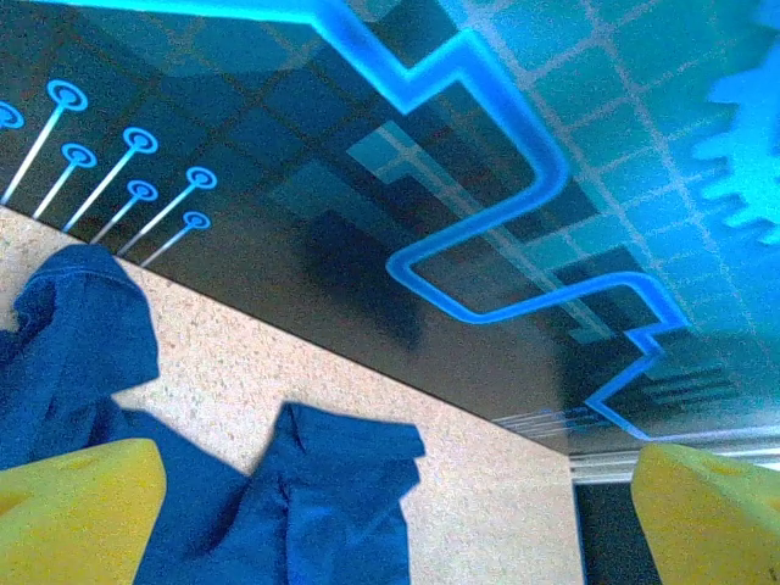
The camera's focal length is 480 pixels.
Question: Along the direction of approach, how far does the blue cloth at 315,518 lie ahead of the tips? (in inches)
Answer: approx. 7.5 inches

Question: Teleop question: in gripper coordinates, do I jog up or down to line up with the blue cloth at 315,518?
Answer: down

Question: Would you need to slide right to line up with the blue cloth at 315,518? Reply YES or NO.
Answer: NO

